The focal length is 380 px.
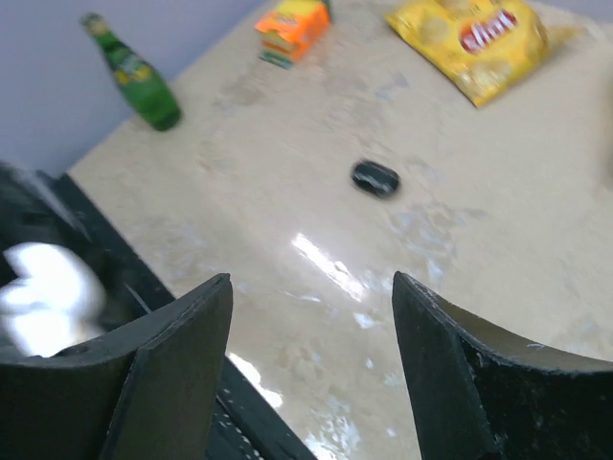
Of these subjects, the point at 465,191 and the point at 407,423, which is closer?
the point at 407,423

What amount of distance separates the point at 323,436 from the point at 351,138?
0.386 meters

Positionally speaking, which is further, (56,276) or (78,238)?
(78,238)

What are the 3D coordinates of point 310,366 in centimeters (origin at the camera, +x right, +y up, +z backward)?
(-0.4, -14.8, -42.6)

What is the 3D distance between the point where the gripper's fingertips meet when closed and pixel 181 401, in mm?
69

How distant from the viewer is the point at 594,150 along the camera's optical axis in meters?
0.463

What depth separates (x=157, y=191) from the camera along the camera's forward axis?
58.1 cm

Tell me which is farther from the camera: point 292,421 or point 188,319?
point 292,421

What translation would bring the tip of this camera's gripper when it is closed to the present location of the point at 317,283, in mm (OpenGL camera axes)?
(6, -40, -316)

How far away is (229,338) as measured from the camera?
18.10 inches

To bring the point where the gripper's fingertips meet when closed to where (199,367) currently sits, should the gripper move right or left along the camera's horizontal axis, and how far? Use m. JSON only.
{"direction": "left", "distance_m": 0.031}

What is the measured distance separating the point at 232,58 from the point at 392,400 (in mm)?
610

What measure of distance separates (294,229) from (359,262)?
0.326 feet

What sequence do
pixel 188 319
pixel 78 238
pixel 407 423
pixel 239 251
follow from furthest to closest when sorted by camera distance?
pixel 239 251
pixel 407 423
pixel 78 238
pixel 188 319

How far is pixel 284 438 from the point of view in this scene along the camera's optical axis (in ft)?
1.313

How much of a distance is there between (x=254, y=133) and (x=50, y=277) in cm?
45.9

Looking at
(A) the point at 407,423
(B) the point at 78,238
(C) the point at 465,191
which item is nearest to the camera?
(B) the point at 78,238

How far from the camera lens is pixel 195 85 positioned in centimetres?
66.4

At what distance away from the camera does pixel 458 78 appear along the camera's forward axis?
53.6 cm

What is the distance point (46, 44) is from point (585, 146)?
2.494 ft

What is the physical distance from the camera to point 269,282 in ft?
1.574

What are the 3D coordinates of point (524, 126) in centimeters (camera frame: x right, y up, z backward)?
(28.0, 14.5, -49.7)

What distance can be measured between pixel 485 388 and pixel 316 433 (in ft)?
1.239

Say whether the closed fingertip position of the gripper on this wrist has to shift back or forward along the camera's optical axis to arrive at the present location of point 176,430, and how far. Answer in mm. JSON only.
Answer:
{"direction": "back", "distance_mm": 60}

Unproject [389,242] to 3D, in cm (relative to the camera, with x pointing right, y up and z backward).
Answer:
(9.3, -0.9, -46.8)

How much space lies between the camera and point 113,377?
0.062 metres

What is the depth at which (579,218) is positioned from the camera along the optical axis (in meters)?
0.433
